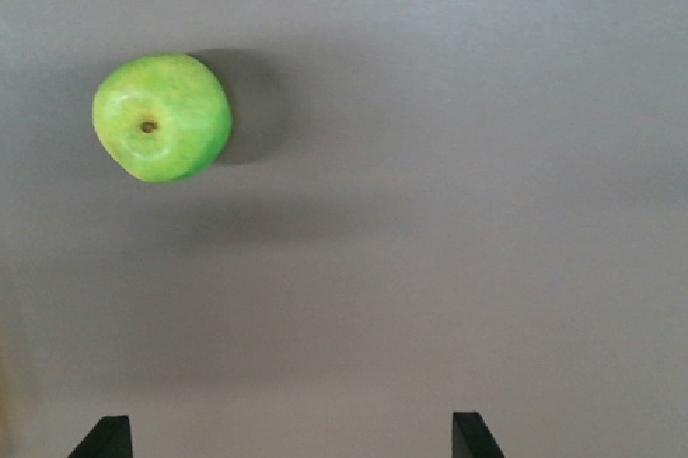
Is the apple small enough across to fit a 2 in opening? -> Nope.
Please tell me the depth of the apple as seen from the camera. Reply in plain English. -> 12.6 in from the camera.
